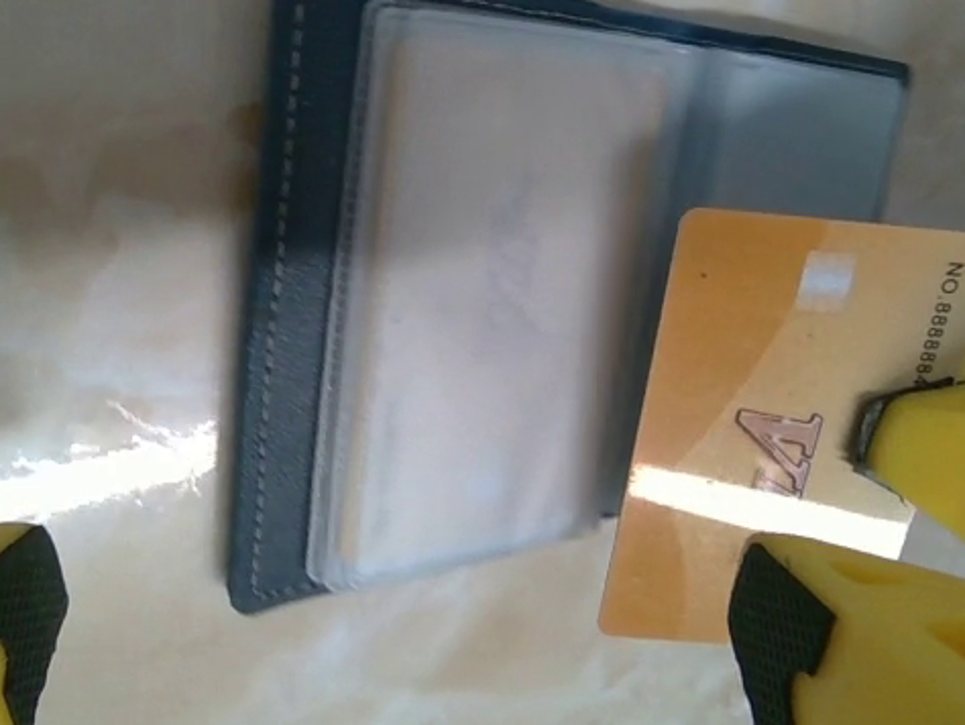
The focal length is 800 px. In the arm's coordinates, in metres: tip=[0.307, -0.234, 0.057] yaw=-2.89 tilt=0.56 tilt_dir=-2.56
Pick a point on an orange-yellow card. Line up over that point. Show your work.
Orange-yellow card: pixel (797, 318)
Where the gripper would land: (269, 436)
Gap right in the picture: about 0.083 m
Gap up in the picture: about 0.015 m
Picture right, in the arm's axes = (cos(yaw), sin(yaw)) = (cos(-2.89), sin(-2.89)) = (-0.969, -0.249)
Picture up, in the arm's axes = (-sin(yaw), cos(yaw)) = (0.249, -0.969)
Move = gap right * picture right + gap up * picture up = 0.083 * (-0.969, -0.249) + 0.015 * (0.249, -0.969) = (-0.077, -0.035) m
New position = tip + move = (0.307, -0.234) + (-0.077, -0.035) = (0.230, -0.269) m
Length of the move = sqrt((-0.077)^2 + (-0.035)^2) = 0.085 m
Lined up to begin with (within 0.02 m)? 0.085 >= 0.02, so no
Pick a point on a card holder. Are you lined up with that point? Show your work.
Card holder: pixel (485, 155)
Where the gripper would land: (269, 436)
Gap right in the picture: about 0.035 m
Gap up in the picture: about 0.041 m
Picture right, in the arm's axes = (cos(yaw), sin(yaw)) = (cos(-2.89), sin(-2.89)) = (-0.969, -0.249)
Picture up, in the arm's axes = (-sin(yaw), cos(yaw)) = (0.249, -0.969)
Move = gap right * picture right + gap up * picture up = 0.035 * (-0.969, -0.249) + 0.041 * (0.249, -0.969) = (-0.024, -0.048) m
New position = tip + move = (0.307, -0.234) + (-0.024, -0.048) = (0.283, -0.282) m
Length of the move = sqrt((-0.024)^2 + (-0.048)^2) = 0.054 m
Lined up (within 0.02 m)? 0.054 >= 0.02, so no
